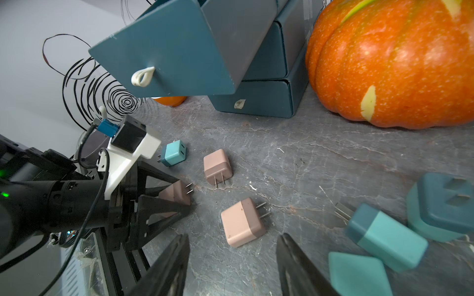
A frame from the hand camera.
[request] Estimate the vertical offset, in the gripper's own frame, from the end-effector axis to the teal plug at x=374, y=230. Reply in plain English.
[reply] The up/down offset of the teal plug at x=374, y=230 from the tool axis, in the gripper frame, is 0.032 m down.
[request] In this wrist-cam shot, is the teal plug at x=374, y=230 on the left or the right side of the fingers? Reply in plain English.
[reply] With respect to the fingers, the teal plug at x=374, y=230 is located on the right.
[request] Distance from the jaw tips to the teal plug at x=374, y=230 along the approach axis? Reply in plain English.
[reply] The gripper's remaining advance to be level with the teal plug at x=374, y=230 is 0.033 m.
